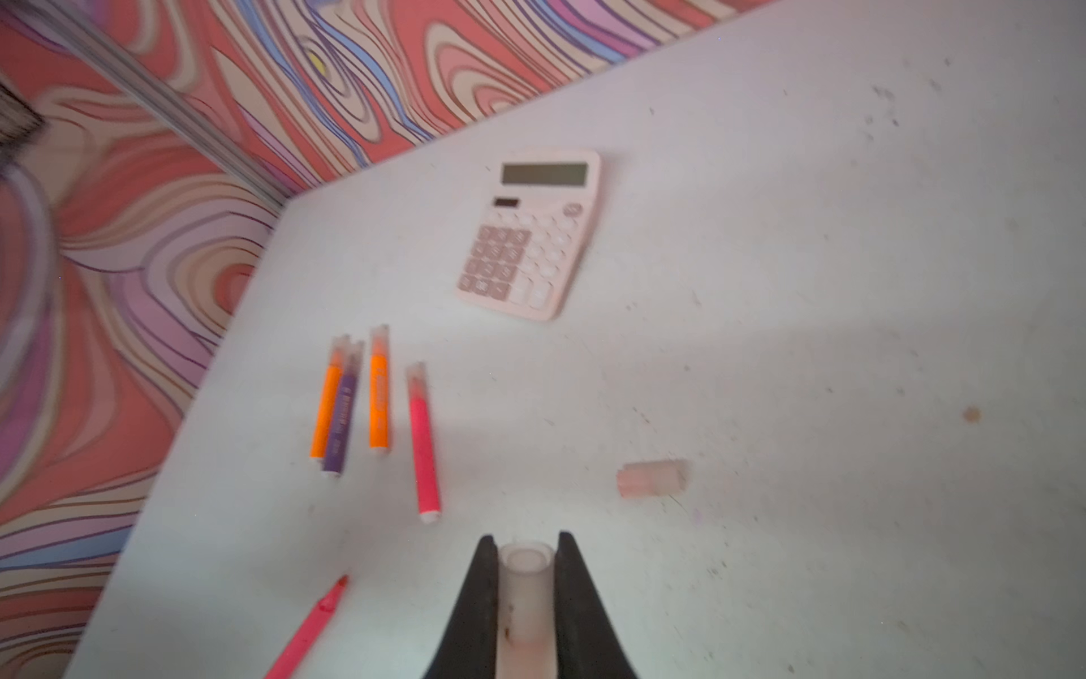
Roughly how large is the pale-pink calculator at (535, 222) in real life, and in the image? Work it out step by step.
Actual size ≈ 14.8 cm
Edge pixels: (505, 313), (560, 150)
Size in pixels = sqrt((560 - 505)^2 + (313 - 150)^2) = 172 px
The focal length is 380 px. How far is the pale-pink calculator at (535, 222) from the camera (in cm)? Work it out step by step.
Distance from the camera = focal length * actual size / size in pixels = 380 * 14.8 / 172 = 32.7 cm
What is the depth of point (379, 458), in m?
0.347
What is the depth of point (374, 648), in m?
0.274
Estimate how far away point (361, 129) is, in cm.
59.8
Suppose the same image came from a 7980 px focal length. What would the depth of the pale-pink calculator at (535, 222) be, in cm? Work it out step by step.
Distance from the camera = focal length * actual size / size in pixels = 7980 * 14.8 / 172 = 686.7 cm
